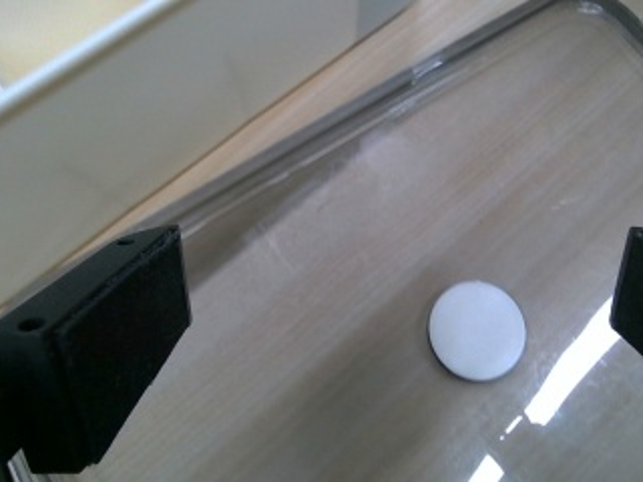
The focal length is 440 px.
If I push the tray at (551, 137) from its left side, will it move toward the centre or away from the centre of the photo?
away from the centre
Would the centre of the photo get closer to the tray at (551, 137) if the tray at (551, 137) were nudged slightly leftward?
yes
